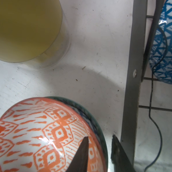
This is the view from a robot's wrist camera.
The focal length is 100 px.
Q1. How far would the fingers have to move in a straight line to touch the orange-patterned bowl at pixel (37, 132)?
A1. 85 millimetres

